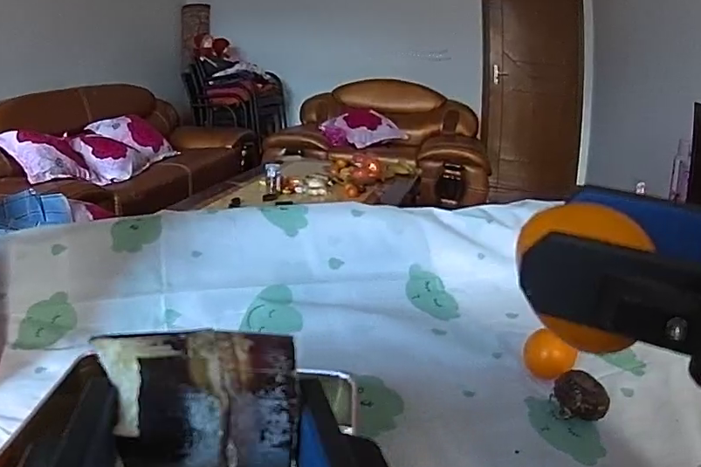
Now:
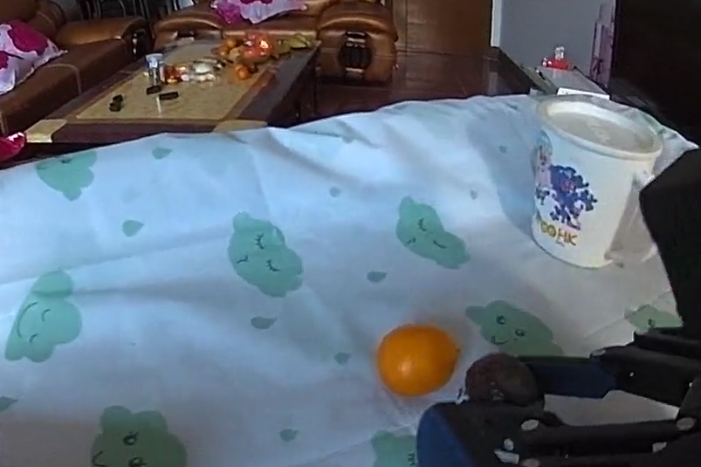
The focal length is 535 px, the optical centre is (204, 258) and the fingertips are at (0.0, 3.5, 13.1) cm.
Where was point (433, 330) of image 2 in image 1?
[559, 337]
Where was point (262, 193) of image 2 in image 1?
[429, 251]
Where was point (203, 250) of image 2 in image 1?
[388, 287]
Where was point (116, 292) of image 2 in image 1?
[326, 305]
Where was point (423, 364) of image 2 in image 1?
[556, 353]
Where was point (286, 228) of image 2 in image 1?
[446, 279]
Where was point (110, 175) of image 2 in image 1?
[319, 224]
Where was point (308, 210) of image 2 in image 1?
[461, 268]
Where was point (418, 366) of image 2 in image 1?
[552, 354]
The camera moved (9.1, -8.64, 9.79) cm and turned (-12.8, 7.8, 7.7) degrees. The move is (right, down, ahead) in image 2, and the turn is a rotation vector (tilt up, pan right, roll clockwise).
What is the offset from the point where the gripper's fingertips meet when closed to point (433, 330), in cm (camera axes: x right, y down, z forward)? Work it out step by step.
Same point in image 1: (559, 337)
Lens distortion: large, but it mostly cancels out here
Corrected for the turn = (559, 337) rotated by (12.8, -7.8, -7.7) degrees = (462, 176)
Parallax in y = 176 - 330 = -154 px
Pixels from centre = 176 - 258 = -82 px
Depth = (focal length * move down - pixels from centre * move ahead) / parallax = (535 * (-8.64) - (-82) * 9.79) / (-154) = (-4622.4 - (-802.78)) / (-154) = -3819.62 / (-154) = 24.8 cm
Right of the camera ≈ 11.4 cm
Down from the camera ≈ 3.6 cm
Offset = (right, down, depth) - fingertips = (11.4, 3.6, 24.8) - (0.0, 3.5, 13.1) = (11.4, 0.1, 11.7) cm
Is that point where the fingertips would close? no
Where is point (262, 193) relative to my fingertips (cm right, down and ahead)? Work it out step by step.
Same point in image 1: (429, 251)
Lens distortion: large, but it mostly cancels out here
Corrected for the turn = (429, 251) rotated by (12.8, -7.8, -7.7) degrees = (343, 107)
Parallax in y = 107 - 193 = -86 px
Pixels from centre = 107 - 258 = -151 px
Depth = (focal length * move down - pixels from centre * move ahead) / parallax = (535 * (-8.64) - (-151) * 9.79) / (-86) = (-4622.4 - (-1478.29)) / (-86) = -3144.11 / (-86) = 36.6 cm
Right of the camera = (x - centre x) * depth / focal length = (262 - 204) * 36.6 / 535 = 4.0 cm
Down from the camera = (y - centre y) * depth / focal length = (193 - 258) * 36.6 / 535 = -4.4 cm
Offset = (right, down, depth) - fingertips = (4.0, -4.4, 36.6) - (0.0, 3.5, 13.1) = (4.0, -7.9, 23.5) cm
Is that point where the fingertips would close? no
